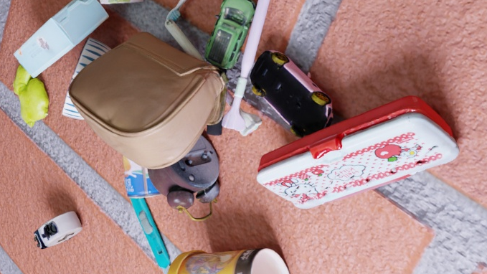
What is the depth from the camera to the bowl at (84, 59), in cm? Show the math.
Edge pixels: (99, 41), (69, 117)
Actual size across the line of sight ≈ 11.7 cm
Apparent size = sqrt((99 - 69)^2 + (117 - 41)^2) = 82 px
Focal length ≈ 660 px
Depth = focal length * actual size / apparent size = 660 * 11.7 / 82 = 94.2 cm
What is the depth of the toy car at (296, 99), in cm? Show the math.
Edge pixels: (257, 58), (327, 127)
Actual size across the line of sight ≈ 10.9 cm
Apparent size = sqrt((327 - 257)^2 + (127 - 58)^2) = 98 px
Depth = focal length * actual size / apparent size = 660 * 10.9 / 98 = 73.4 cm
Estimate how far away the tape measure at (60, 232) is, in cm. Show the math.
Edge pixels: (36, 242), (79, 219)
Actual size across the line of sight ≈ 7.8 cm
Apparent size = sqrt((79 - 36)^2 + (242 - 219)^2) = 49 px
Depth = focal length * actual size / apparent size = 660 * 7.8 / 49 = 105.1 cm
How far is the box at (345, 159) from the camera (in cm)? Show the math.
Edge pixels: (265, 188), (446, 122)
Actual size across the line of sight ≈ 19.7 cm
Apparent size = sqrt((446 - 265)^2 + (188 - 122)^2) = 193 px
Depth = focal length * actual size / apparent size = 660 * 19.7 / 193 = 67.4 cm
